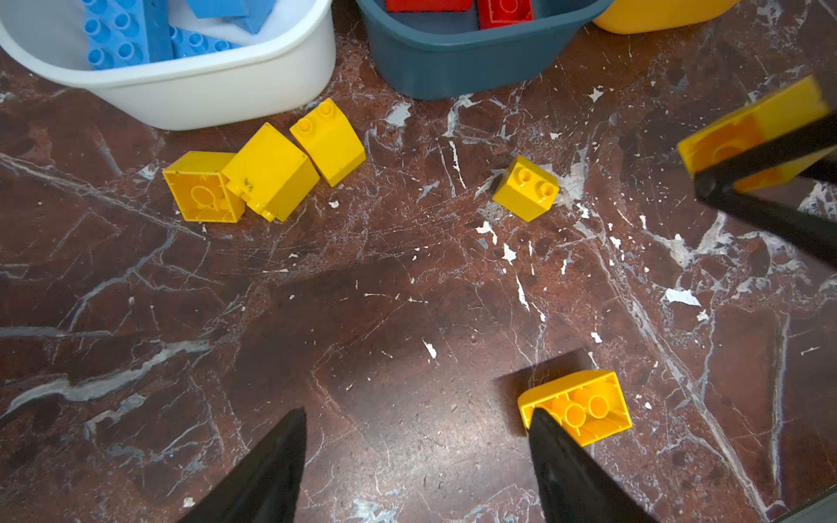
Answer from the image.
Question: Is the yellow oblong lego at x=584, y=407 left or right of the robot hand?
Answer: right

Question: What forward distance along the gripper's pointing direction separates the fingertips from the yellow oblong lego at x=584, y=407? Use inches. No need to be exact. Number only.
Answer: 2

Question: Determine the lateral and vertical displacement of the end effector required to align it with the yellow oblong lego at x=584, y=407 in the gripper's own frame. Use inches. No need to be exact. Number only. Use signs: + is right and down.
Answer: (4, 3)

